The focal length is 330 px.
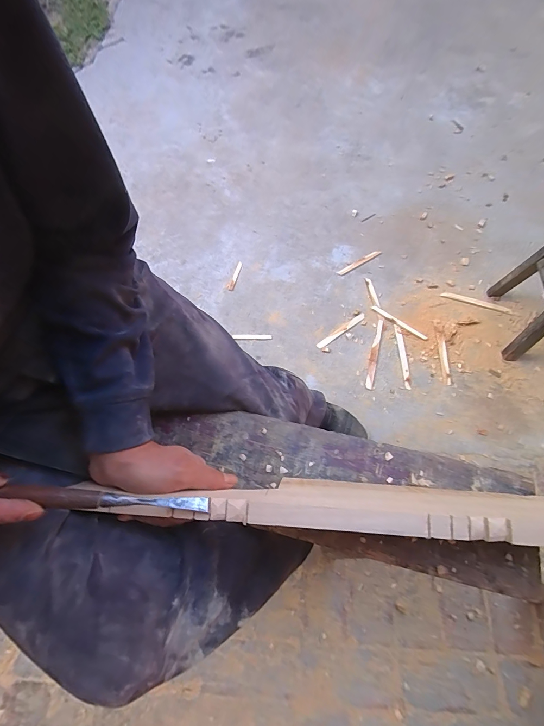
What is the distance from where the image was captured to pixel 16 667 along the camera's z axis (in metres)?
0.812

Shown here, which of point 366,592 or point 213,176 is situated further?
point 213,176

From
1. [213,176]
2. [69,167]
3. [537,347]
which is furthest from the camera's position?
[213,176]

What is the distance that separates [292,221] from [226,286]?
427 mm

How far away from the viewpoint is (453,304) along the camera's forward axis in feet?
4.138

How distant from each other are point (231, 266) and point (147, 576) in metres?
1.149

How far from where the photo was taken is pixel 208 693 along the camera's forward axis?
2.576ft

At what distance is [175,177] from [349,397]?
1.289m

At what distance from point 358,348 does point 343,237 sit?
512 millimetres

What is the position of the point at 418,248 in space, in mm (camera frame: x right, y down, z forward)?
(601, -471, 1349)

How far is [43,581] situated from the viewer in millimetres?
270

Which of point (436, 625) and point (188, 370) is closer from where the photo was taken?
point (188, 370)

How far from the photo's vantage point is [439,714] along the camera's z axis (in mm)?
792

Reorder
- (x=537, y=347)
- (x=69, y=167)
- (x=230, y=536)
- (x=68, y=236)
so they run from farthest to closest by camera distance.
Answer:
(x=537, y=347) → (x=230, y=536) → (x=68, y=236) → (x=69, y=167)

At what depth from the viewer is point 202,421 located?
18.89 inches

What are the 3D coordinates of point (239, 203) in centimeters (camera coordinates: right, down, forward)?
(-14.2, -69.8, 144.0)

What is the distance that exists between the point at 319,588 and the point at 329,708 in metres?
0.239

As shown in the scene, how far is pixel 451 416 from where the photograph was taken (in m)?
1.056

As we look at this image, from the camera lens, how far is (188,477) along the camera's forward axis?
12.68 inches

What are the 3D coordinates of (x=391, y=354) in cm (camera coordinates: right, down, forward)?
(41.7, -3.1, 114.5)

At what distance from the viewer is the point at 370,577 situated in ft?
2.879

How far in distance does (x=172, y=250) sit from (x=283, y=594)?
1.237m

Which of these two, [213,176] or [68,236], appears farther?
[213,176]
